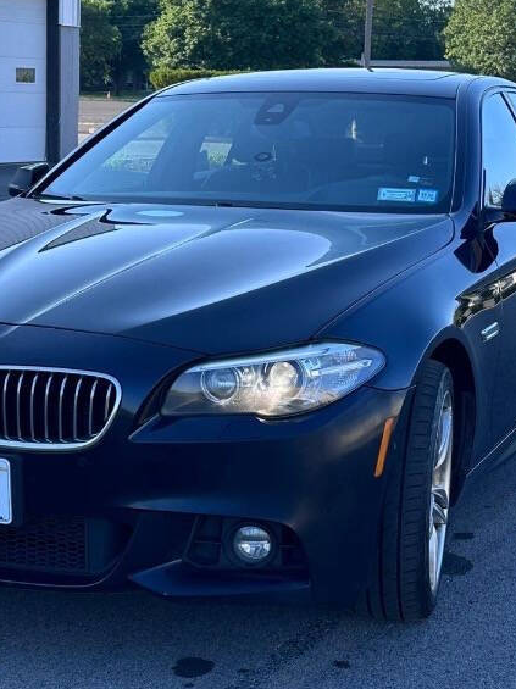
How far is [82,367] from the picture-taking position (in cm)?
308

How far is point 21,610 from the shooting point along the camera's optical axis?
3.65 meters

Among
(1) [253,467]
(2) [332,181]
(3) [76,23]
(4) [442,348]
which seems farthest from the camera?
(3) [76,23]

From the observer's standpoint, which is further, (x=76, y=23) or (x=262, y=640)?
(x=76, y=23)

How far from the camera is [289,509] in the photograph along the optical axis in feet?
10.2

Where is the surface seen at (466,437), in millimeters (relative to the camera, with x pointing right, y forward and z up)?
(628, 3930, -277)

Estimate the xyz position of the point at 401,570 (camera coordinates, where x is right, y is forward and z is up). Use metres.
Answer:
(0.37, 3.41, -0.59)

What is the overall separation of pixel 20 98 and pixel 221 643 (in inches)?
847

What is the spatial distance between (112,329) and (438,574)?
1.26 m

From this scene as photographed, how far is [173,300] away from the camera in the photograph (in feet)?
10.8

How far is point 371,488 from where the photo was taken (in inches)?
127

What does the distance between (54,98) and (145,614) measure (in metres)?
21.8

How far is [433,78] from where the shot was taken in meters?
4.98

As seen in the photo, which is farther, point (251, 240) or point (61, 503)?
point (251, 240)

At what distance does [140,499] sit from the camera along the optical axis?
3061 millimetres

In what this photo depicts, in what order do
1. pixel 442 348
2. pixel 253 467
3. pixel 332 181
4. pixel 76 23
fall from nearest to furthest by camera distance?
pixel 253 467 → pixel 442 348 → pixel 332 181 → pixel 76 23

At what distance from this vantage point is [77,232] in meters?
3.97

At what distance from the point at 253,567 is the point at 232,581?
6 cm

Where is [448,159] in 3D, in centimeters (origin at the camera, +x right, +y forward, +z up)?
(66, 442, 64)

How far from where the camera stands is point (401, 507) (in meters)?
3.36

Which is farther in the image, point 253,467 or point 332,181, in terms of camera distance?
point 332,181

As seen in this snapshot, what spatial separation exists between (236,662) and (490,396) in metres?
1.25

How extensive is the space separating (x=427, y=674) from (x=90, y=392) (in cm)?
113
